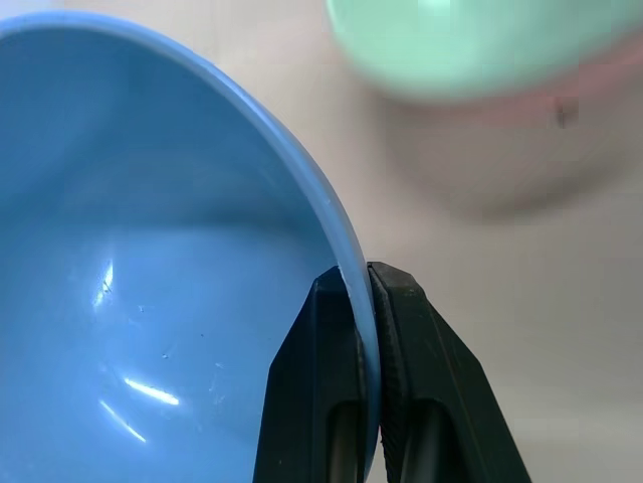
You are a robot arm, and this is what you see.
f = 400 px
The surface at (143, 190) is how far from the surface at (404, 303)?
92 mm
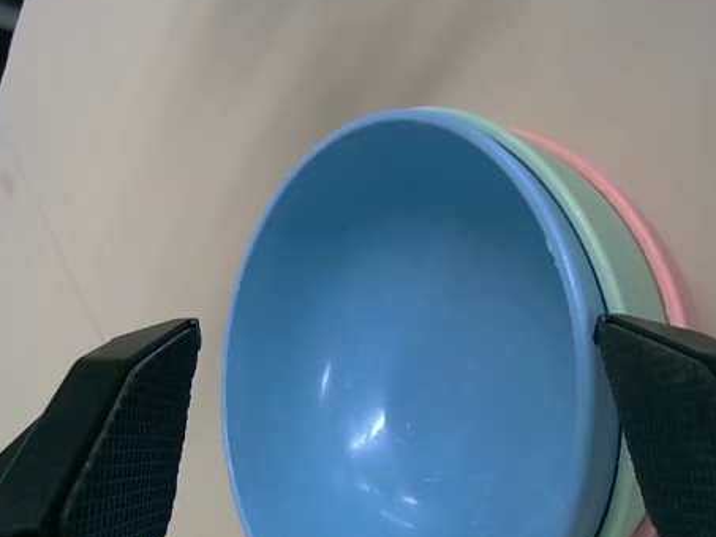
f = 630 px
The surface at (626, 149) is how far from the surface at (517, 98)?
46 mm
